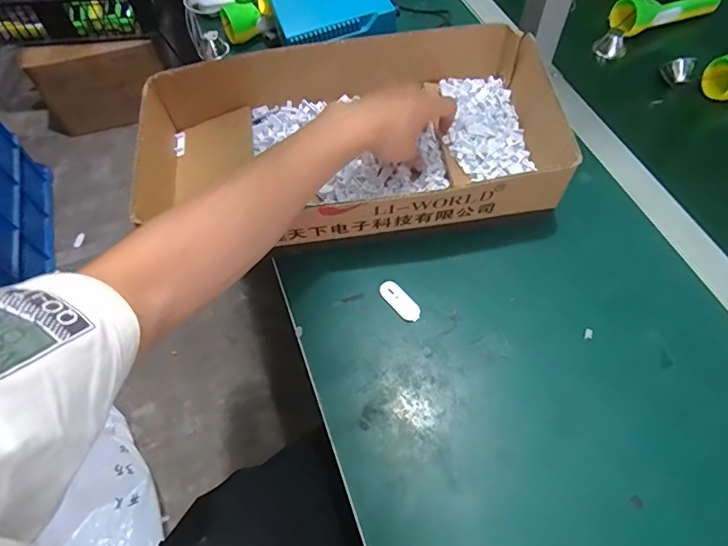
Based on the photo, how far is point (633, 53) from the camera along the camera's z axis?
2.467ft

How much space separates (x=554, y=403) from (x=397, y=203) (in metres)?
0.228

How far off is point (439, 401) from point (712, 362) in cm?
25.0

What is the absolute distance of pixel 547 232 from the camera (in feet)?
1.683

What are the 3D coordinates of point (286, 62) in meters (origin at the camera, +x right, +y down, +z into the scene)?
(-0.090, -0.243, 0.552)

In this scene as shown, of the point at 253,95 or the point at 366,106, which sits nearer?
the point at 366,106

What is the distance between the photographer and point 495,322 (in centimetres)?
46.3

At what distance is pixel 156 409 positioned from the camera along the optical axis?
117.1 cm

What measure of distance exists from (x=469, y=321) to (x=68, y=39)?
1.650m

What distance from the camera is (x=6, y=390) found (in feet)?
0.690

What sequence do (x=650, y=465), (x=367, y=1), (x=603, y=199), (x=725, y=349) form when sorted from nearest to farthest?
(x=650, y=465), (x=725, y=349), (x=603, y=199), (x=367, y=1)

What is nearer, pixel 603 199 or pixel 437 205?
pixel 437 205

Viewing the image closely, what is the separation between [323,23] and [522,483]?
1.796 feet

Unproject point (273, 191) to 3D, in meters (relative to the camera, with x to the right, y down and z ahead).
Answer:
(-0.071, -0.064, 0.376)

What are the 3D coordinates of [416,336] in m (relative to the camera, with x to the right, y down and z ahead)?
(0.050, 0.061, 0.456)

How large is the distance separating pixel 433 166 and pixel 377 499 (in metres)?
0.346

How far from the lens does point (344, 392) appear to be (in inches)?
17.00

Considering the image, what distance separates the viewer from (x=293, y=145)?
1.285 feet

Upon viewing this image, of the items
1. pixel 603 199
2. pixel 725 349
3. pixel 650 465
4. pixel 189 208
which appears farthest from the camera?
pixel 603 199

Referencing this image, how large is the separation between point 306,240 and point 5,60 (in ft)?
6.315

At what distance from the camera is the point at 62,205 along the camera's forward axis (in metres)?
1.616

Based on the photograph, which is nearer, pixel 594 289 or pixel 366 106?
pixel 366 106

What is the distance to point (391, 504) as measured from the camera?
0.387 meters
